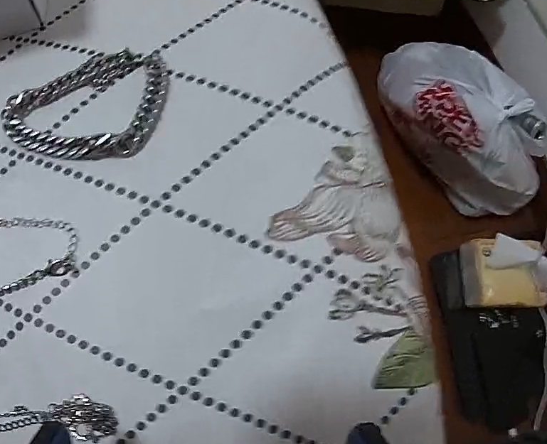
Measured from the camera, the spot at pixel 240,22 sits behind the spot at pixel 171,427 by 2.2 in.
Measured from the camera, the spot at pixel 241,114 sits behind the spot at pixel 13,238 by 1.0 in.
Looking through the camera, the spot at pixel 105,74 is about 6.8 in away.
From where the picture was taken, the spot at pixel 37,195 is about 6.1 in away.
The distance between the lens and the spot at pixel 30,129 is 6.3 in.
